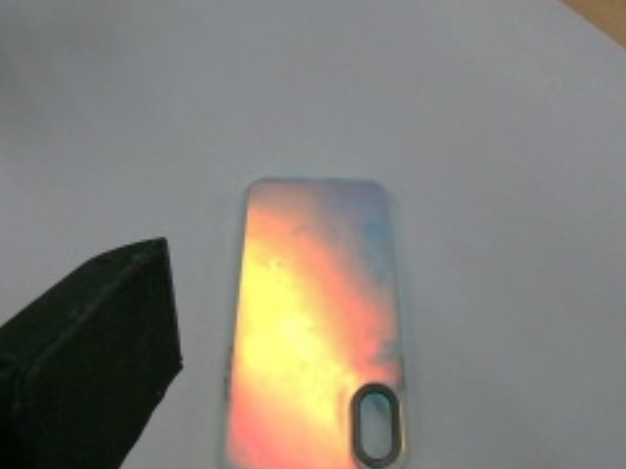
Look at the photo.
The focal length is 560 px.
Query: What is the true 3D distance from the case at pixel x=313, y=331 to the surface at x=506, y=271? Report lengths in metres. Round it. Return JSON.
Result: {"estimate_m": 0.10}
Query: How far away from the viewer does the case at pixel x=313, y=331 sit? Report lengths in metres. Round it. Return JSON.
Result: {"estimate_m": 0.25}
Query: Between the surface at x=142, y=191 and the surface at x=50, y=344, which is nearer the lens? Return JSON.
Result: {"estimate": "surface at x=50, y=344"}
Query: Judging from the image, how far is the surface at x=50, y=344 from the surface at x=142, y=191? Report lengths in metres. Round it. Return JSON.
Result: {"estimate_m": 0.24}
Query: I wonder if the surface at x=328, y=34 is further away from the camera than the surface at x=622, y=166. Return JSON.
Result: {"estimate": true}
